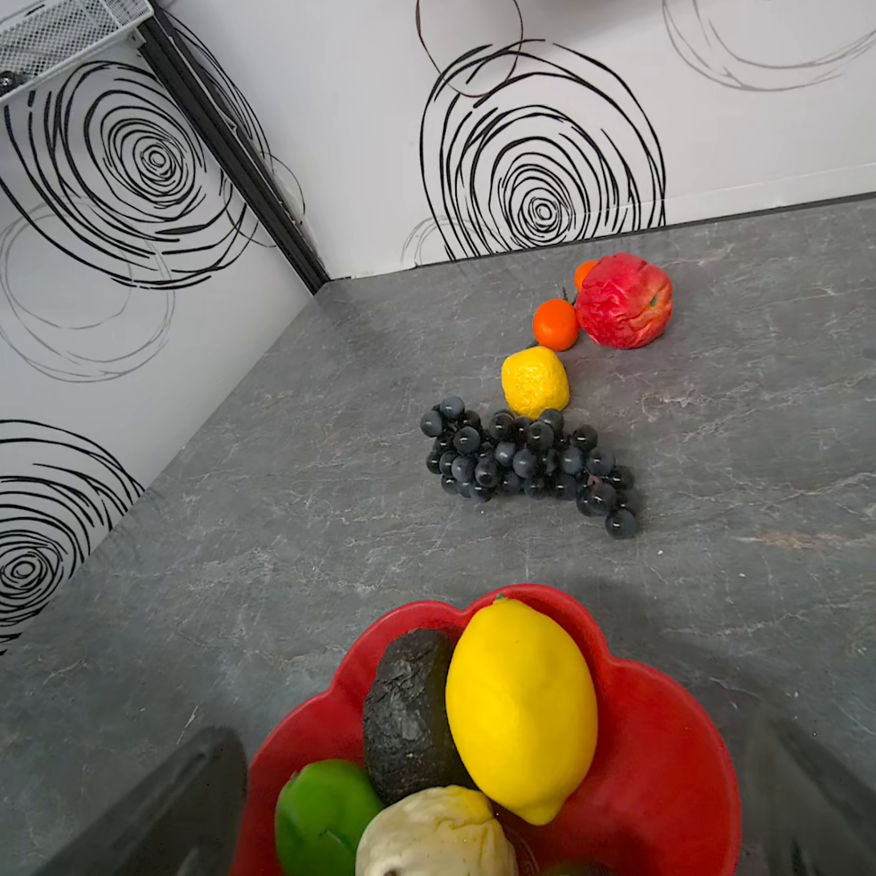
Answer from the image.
[request] How far must the arm move sideways so the gripper is aligned with the red apple @ (626, 288)? Tell me briefly.
[reply] Roughly 9.7 cm to the right for the red apple @ (626, 288).
[request] How far must the arm move sideways so the gripper is aligned with the lemon @ (519, 676)? Tell me briefly.
[reply] Roughly 0.9 cm to the right for the lemon @ (519, 676).
[request] How far must the arm move sideways so the gripper is aligned with the dark avocado @ (407, 736)? Tell me briefly.
[reply] Roughly 4.4 cm to the left for the dark avocado @ (407, 736).
[request] In the approach direction, what's the distance between the fingertips and the red apple @ (626, 288)? Tell me briefly.
[reply] That'd be 35.6 cm.
